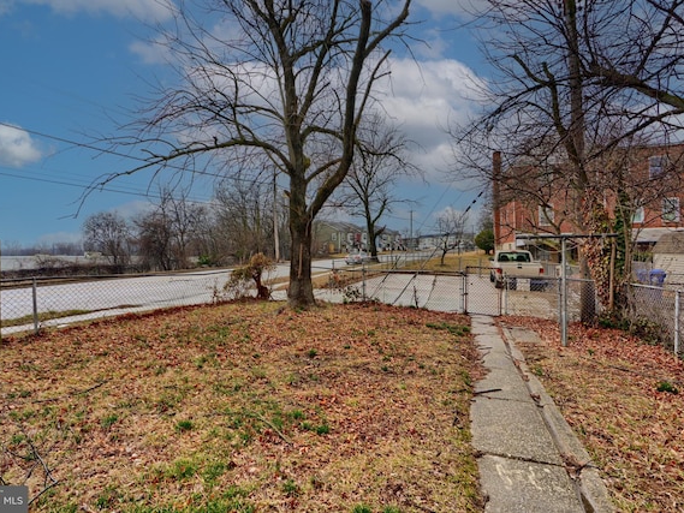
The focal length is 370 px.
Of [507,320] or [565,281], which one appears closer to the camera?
[565,281]

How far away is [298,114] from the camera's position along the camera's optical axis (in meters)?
7.66

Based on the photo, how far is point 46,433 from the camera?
9.13ft

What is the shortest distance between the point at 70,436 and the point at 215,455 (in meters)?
1.23

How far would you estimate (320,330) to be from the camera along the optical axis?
6.40 meters

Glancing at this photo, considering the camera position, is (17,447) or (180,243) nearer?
(17,447)

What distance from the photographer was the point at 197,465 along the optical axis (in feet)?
7.89

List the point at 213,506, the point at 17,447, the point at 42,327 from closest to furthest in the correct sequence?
the point at 213,506
the point at 17,447
the point at 42,327

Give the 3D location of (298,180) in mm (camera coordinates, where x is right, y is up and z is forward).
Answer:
(-974, 1683, 8181)

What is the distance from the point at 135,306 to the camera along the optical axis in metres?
10.2

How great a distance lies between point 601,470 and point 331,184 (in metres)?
6.24

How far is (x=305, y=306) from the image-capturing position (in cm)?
837

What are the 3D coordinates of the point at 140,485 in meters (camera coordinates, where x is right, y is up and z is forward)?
(-1.23, -1.39, 2.20)

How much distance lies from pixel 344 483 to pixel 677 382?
177 inches

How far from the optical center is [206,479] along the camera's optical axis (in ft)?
7.44

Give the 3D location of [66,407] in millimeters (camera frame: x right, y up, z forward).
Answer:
(-2471, -1357, 3226)

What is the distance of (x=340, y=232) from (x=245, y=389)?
75264 mm

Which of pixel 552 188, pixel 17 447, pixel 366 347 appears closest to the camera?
pixel 17 447

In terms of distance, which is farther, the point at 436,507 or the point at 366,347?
the point at 366,347

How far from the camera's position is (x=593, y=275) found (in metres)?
8.24

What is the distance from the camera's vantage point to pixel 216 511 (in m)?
1.99

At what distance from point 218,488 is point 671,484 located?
2912 mm

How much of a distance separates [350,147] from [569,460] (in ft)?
19.1
